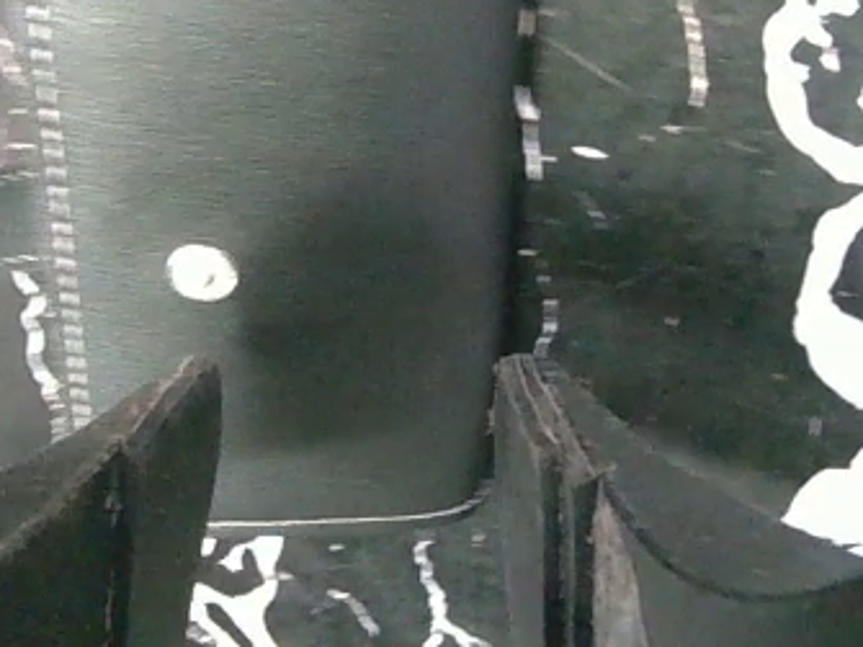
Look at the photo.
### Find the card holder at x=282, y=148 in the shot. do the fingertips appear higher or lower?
In the shot, the fingertips appear lower than the card holder at x=282, y=148.

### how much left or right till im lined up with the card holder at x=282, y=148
Probably 1.1 centimetres to the left.

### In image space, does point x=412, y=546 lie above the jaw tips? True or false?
False.

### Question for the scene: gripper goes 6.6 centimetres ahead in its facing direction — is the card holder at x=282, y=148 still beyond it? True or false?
False.

